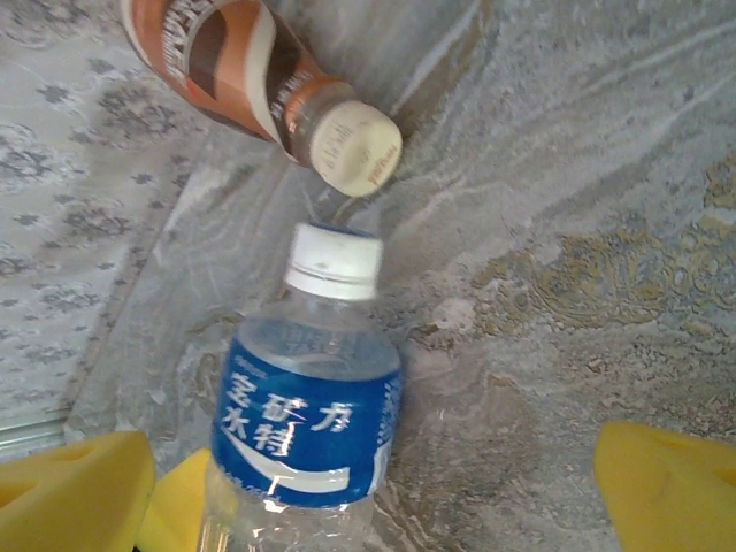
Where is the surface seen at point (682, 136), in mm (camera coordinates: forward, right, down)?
(111, 78, -35)

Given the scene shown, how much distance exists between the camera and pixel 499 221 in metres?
0.147

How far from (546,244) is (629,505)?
0.247ft

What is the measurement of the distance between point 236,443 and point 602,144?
0.469 ft

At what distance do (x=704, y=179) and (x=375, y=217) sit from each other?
111mm

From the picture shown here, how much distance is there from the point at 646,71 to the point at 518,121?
0.119ft

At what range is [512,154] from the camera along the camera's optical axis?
0.471ft

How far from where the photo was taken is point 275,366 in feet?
0.463

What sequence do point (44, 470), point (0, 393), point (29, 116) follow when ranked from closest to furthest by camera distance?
point (44, 470)
point (29, 116)
point (0, 393)

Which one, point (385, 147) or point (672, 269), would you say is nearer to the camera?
point (672, 269)

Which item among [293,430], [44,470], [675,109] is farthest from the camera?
[293,430]

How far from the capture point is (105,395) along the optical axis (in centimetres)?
45.8

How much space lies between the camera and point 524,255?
141mm

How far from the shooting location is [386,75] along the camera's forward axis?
0.182 metres

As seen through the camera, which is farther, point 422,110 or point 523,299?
point 422,110

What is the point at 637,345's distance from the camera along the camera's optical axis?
0.119 m

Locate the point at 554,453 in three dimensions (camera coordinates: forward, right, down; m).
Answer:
(0.134, 0.056, 0.053)

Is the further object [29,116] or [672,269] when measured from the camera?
[29,116]

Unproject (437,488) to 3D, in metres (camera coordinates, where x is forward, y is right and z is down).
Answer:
(0.164, 0.025, 0.078)

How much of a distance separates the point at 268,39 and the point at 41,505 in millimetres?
171

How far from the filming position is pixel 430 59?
16.6 centimetres

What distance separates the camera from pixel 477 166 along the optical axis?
0.500 ft

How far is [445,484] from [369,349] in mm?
58
